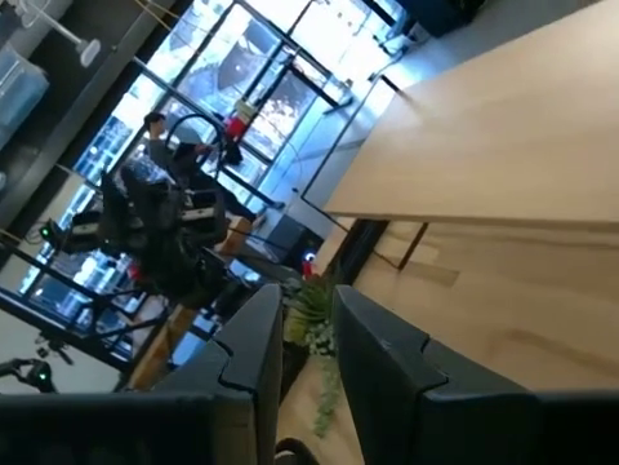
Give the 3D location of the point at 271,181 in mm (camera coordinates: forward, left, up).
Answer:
(3979, 369, 486)

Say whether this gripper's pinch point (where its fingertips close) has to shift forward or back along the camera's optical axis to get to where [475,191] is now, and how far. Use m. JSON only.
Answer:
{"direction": "forward", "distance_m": 0.210}

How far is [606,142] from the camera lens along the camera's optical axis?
0.250 meters

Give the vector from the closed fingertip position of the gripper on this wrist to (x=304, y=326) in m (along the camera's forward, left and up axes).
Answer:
(0.459, 0.009, -0.108)

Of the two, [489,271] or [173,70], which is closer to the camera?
[489,271]

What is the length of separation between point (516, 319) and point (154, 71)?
12.805ft

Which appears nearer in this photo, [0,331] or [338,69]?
[0,331]

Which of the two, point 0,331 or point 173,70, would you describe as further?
point 173,70

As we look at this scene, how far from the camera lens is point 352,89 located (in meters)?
4.153

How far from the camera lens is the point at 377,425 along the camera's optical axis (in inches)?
3.07

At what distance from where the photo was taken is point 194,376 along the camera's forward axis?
0.196ft

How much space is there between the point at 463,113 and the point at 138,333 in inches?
63.39

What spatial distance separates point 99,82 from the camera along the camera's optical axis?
3.419 m

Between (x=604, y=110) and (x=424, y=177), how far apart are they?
0.482 ft

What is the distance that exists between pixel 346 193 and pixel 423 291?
154mm

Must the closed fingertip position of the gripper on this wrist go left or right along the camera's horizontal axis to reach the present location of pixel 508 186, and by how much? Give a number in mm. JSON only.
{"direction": "right", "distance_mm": 132}

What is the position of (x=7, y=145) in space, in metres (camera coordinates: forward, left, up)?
(3.200, 2.462, 0.710)

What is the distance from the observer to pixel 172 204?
0.440 metres

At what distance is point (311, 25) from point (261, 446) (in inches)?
174.76

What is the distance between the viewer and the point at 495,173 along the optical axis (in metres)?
0.313

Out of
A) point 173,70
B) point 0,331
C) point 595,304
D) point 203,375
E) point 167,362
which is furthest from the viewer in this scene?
point 173,70

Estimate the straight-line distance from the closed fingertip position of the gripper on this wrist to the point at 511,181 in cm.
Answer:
23.4

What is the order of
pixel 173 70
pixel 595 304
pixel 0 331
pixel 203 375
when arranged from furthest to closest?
1. pixel 173 70
2. pixel 0 331
3. pixel 595 304
4. pixel 203 375

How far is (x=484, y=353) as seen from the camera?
41.2 cm

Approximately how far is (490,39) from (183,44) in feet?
8.299

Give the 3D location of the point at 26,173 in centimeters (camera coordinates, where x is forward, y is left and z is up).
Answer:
(325.3, 233.0, 48.4)

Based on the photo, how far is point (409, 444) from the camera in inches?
2.58
